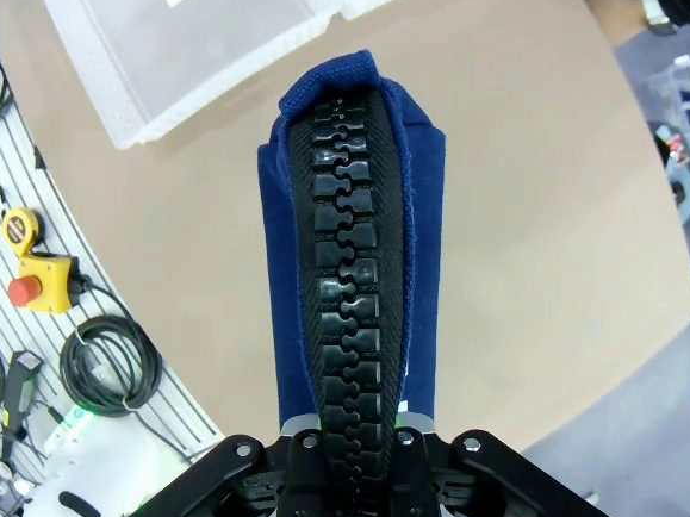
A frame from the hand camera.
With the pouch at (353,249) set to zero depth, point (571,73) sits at 11.5 in.
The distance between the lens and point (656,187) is 16.3 in.
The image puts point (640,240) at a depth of 16.7 in.
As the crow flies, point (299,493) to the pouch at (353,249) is 2.3 in.
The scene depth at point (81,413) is 21.1 in.
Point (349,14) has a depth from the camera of 14.1 in.
